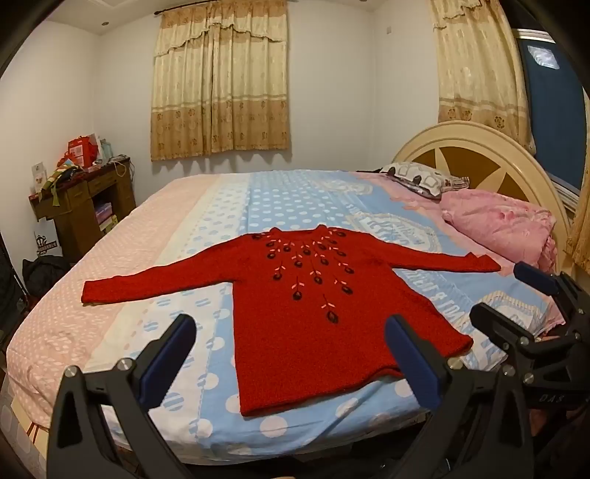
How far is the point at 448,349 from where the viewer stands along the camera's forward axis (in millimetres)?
264

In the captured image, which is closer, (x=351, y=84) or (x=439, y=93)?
(x=439, y=93)

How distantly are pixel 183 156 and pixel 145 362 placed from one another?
98.93 inches

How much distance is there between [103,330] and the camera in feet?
0.99

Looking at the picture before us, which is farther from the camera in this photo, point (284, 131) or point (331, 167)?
point (331, 167)

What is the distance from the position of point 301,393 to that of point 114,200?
2562 millimetres

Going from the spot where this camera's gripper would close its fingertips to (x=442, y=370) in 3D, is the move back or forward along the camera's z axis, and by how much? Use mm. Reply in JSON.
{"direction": "back", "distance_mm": 71}

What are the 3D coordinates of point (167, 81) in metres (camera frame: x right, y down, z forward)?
(-1.287, -1.804, 1.605)

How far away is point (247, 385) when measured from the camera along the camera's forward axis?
25.3 cm

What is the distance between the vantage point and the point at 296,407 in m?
0.22

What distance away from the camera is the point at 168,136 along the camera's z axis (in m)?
1.93

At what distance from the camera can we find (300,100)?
1992mm

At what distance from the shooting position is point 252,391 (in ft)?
0.80

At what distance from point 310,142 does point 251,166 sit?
698mm

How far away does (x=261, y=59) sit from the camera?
167.3 centimetres

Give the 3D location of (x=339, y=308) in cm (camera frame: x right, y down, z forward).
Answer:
(9.2, 10.4, 39.1)

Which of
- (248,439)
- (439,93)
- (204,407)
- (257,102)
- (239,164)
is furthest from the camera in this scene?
(239,164)

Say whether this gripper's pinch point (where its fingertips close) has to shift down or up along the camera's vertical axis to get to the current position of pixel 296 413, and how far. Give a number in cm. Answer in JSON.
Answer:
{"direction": "down", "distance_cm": 15.6}

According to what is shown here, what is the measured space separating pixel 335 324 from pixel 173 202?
3.098 ft

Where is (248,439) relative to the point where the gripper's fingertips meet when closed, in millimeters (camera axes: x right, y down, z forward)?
(-45, 180, 56)

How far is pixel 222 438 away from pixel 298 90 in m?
2.61

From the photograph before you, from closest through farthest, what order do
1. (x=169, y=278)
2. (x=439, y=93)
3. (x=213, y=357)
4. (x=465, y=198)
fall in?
(x=213, y=357) < (x=169, y=278) < (x=465, y=198) < (x=439, y=93)

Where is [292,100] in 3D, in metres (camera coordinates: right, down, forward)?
(0.046, -1.594, 1.988)

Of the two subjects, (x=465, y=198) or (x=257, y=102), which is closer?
(x=465, y=198)

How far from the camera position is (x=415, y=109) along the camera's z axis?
1.42 meters

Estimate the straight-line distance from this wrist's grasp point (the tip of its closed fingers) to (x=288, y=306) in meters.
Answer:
0.28

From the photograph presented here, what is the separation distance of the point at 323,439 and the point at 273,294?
287 mm
